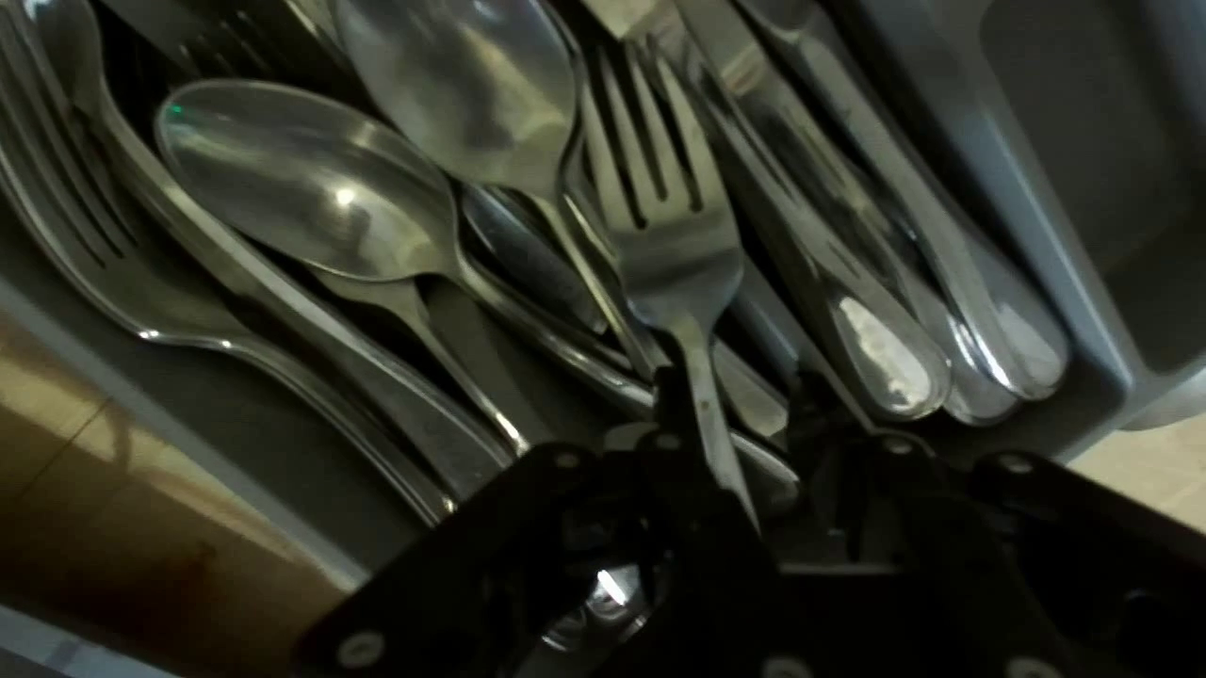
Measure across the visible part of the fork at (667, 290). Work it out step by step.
Actual size ≈ 2.5 cm
Edge pixels: (627, 300), (742, 272)
Apparent size = √((742 − 627)² + (300 − 272)²) = 118 px
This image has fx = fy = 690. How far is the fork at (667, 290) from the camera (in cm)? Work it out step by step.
Depth = focal length × actual size / apparent size = 690 × 2.5 / 118 = 14.6 cm
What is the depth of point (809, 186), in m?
0.164
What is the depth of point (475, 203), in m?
0.168
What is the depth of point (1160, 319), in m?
0.195
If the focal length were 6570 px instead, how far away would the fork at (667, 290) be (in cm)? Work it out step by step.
Depth = focal length × actual size / apparent size = 6570 × 2.5 / 118 = 139.2 cm
